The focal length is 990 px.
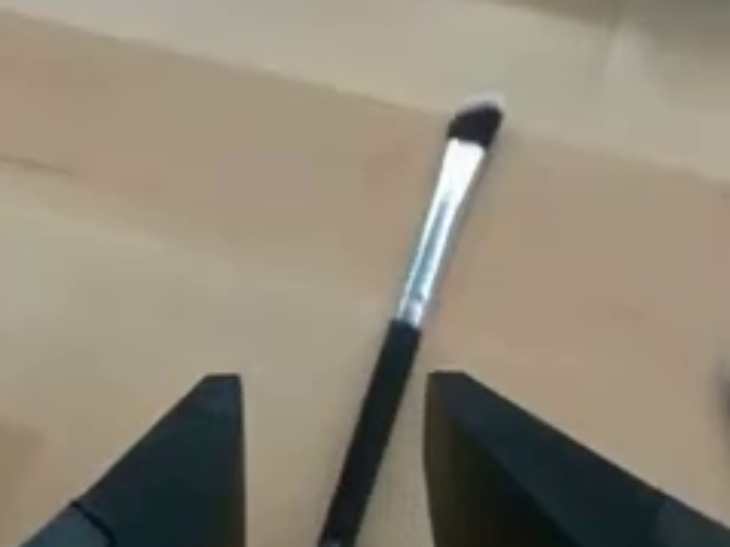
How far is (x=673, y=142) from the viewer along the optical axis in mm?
206

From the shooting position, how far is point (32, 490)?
17.6 centimetres

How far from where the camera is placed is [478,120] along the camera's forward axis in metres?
0.207

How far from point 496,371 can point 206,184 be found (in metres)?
0.069

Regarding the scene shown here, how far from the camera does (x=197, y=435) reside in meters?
0.087

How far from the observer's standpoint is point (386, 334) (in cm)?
18.8

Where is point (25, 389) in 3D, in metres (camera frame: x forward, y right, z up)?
(0.184, -0.065, -0.022)

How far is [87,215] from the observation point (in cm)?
20.1

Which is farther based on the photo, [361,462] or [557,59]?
[557,59]

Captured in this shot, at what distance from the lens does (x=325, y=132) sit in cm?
20.9

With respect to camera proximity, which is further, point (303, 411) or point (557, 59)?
point (557, 59)

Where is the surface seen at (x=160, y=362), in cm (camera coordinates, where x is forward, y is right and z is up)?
(18.7, -3.9, -1.7)

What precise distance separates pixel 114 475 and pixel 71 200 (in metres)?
0.134

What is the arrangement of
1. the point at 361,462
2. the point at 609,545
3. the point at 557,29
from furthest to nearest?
the point at 557,29, the point at 361,462, the point at 609,545

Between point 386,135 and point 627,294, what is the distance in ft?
0.188

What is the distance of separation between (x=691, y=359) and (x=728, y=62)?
67 millimetres

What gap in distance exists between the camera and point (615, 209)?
0.655 ft
